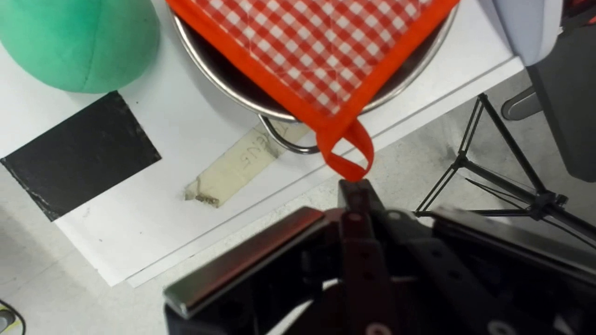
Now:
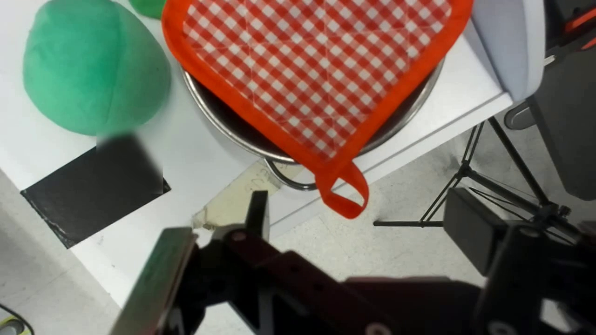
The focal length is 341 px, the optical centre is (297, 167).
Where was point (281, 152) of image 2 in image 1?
[280, 108]
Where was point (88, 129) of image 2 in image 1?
[69, 83]
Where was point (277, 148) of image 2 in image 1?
[276, 103]
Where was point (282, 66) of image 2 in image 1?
[282, 11]
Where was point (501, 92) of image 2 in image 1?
[511, 56]
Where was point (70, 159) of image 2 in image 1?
[52, 124]
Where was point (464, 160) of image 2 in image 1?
[461, 150]
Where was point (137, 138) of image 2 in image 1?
[124, 99]
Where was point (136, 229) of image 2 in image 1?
[125, 201]
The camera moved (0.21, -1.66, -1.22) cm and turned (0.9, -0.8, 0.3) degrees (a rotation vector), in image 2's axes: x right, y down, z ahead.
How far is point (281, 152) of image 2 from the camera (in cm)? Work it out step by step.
Match in image 1: (280, 108)
Lens distortion: small
Without the rotation = (280, 108) rotated by (-0.9, 0.8, -0.3) degrees = (285, 114)
Shift in y = 114 − 152 = -38 px
Pixels from centre = 114 − 167 = -53 px
Depth = (focal length × move down − pixels from centre × move ahead) / shift = (341 × (-1.66) − (-53) × (-1.22)) / (-38) = (-566.06 − 64.66) / (-38) = -630.72 / (-38) = 16.6 cm
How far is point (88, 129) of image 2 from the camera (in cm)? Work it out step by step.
Match in image 1: (69, 83)
Lens distortion: small
Without the rotation = (69, 83) rotated by (-0.9, 0.8, -0.3) degrees = (76, 91)
Shift in y = 91 − 129 = -38 px
Pixels from centre = 91 − 167 = -76 px
Depth = (focal length × move down − pixels from centre × move ahead) / shift = (341 × (-1.66) − (-76) × (-1.22)) / (-38) = (-566.06 − 92.72) / (-38) = -658.78 / (-38) = 17.3 cm
